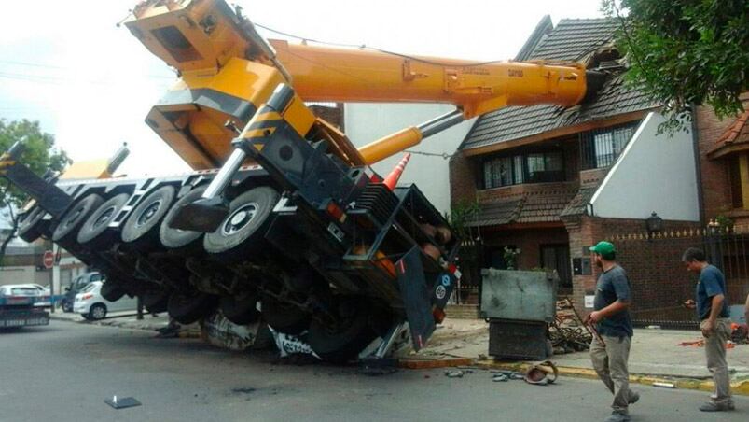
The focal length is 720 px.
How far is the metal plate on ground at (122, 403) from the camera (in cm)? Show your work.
Opposite edges: (104, 402), (140, 402)
Actual size ≈ 38.7 cm
Apparent size = 140 − 104 = 36 px
Depth = focal length × actual size ÷ apparent size = 720 × 38.7 ÷ 36 = 774.0 cm
